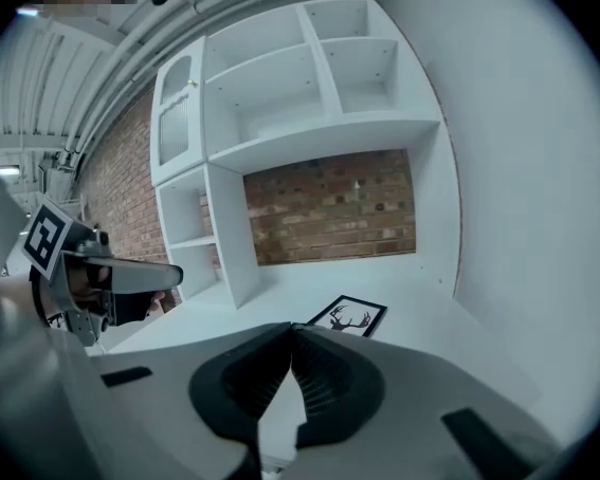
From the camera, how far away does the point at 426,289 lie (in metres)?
0.453

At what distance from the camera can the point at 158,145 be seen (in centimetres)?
44.3

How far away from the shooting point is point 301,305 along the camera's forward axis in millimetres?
502

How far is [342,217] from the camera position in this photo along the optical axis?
70.6 cm

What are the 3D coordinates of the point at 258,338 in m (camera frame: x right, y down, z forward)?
(-0.022, 0.054, 0.077)

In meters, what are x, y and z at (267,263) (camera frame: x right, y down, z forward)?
(-0.169, 0.123, 0.805)

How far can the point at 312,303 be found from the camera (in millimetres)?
500

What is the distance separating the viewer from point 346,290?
553 mm

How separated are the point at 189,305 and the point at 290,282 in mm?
443

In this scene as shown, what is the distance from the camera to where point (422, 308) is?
1.223 feet

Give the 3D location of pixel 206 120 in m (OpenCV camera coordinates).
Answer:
(-0.310, -0.414, 0.419)

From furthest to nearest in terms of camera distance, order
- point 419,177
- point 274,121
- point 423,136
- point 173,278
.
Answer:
point 274,121
point 419,177
point 423,136
point 173,278

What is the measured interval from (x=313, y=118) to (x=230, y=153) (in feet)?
1.269

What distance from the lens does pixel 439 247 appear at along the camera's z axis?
1.423ft

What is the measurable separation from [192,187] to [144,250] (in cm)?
97.3

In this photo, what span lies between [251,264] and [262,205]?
0.963 ft

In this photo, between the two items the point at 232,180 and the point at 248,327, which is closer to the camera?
the point at 248,327

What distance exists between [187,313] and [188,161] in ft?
1.787

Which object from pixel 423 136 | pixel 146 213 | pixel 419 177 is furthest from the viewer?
pixel 146 213

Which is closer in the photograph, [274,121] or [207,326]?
[207,326]

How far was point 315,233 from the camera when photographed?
2.420 feet

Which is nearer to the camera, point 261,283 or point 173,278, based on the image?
point 173,278

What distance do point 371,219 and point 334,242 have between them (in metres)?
0.199
